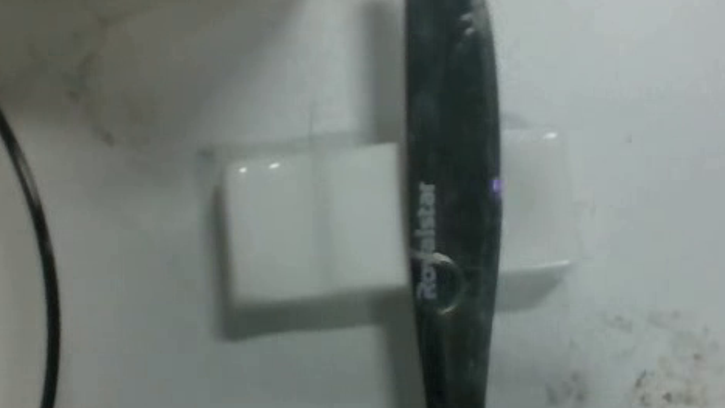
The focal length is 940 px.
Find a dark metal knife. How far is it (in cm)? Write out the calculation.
Pixel: (454, 114)
Edge pixels: (411, 272), (496, 270)
Size in pixels = √((496 - 411)² + (272 - 270)²) = 85 px
True size ≈ 1.7 cm
Distance from the camera = focal length × true size / size in pixels = 940 × 1.7 / 85 = 18.8 cm
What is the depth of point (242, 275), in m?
0.194
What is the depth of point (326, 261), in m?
0.194
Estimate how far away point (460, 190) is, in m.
0.186
